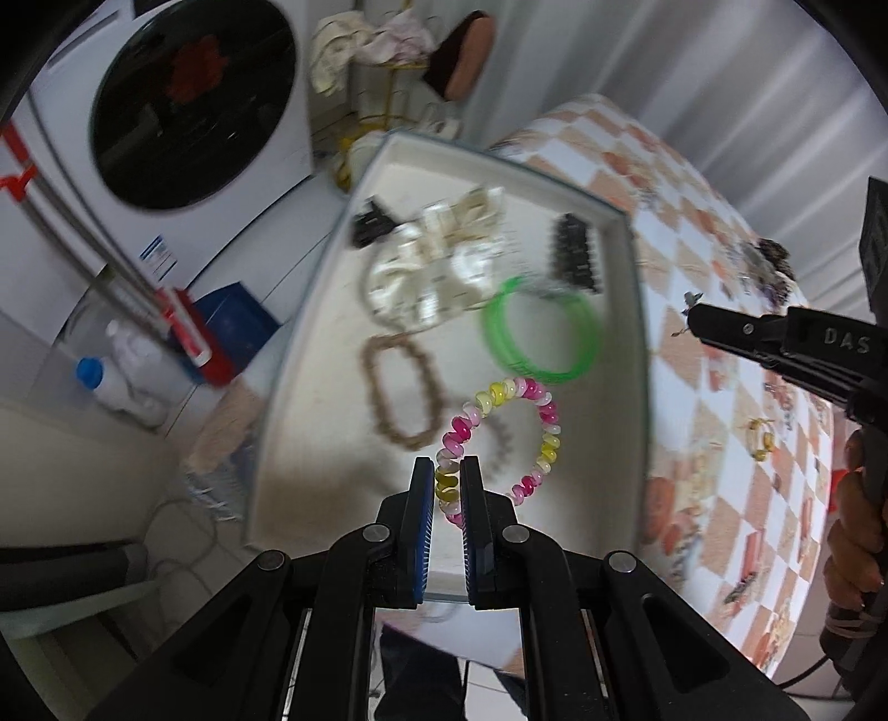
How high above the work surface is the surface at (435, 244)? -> Its height is 2.8 cm.
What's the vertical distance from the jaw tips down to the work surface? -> The drop is 5.8 cm.
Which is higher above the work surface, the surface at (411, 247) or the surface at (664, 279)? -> The surface at (411, 247) is higher.
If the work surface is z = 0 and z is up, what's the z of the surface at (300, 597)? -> Its height is 11.3 cm.
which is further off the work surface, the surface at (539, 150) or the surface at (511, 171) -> It's the surface at (511, 171).
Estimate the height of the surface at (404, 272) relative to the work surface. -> Its height is 2.6 cm.
